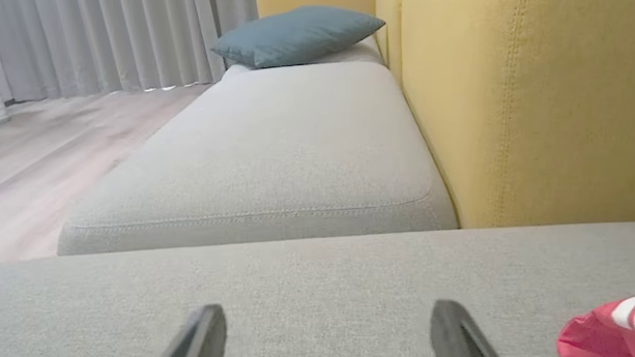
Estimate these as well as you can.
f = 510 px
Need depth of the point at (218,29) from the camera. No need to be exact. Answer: Roughly 3.8 m.
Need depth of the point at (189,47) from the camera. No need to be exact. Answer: Roughly 3.8 m.
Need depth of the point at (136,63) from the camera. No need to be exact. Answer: Roughly 3.9 m.
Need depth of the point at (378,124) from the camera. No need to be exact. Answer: Roughly 0.9 m.
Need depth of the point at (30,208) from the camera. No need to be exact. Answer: Roughly 1.8 m.
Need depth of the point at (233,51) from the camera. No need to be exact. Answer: Roughly 1.9 m.
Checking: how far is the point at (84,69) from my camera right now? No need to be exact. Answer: Roughly 4.0 m.
